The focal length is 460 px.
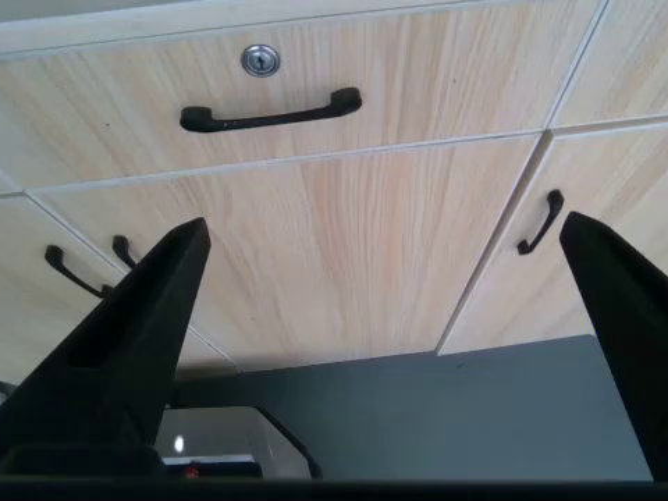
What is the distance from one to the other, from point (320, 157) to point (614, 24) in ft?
0.761

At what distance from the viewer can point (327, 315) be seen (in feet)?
2.546

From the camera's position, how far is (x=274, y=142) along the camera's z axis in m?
0.365

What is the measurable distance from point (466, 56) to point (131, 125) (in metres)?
0.240

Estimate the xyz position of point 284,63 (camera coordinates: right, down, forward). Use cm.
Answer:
(-3.2, -12.1, 29.6)

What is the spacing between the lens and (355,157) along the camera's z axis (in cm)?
39.5

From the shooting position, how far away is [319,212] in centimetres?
47.3

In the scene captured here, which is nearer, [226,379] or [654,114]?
[654,114]

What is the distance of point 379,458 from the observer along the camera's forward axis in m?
1.009

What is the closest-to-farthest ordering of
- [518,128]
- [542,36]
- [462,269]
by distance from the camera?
[542,36], [518,128], [462,269]

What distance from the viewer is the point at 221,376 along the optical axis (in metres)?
1.092

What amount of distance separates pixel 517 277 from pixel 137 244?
1.768 ft

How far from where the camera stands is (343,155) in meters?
0.391

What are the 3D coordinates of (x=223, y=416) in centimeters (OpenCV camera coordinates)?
(-19.8, 29.8, 83.1)

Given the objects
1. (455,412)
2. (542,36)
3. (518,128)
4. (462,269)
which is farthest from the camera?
(455,412)

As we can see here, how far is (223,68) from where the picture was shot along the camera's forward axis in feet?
0.965

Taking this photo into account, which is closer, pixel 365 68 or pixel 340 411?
pixel 365 68

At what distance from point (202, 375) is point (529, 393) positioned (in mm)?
762

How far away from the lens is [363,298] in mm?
720

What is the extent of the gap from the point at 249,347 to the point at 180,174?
563 mm

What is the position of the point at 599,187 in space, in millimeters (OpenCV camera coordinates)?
(292, -70, 490)

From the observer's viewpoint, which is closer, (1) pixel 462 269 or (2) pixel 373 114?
(2) pixel 373 114

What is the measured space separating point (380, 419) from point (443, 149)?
0.800 metres
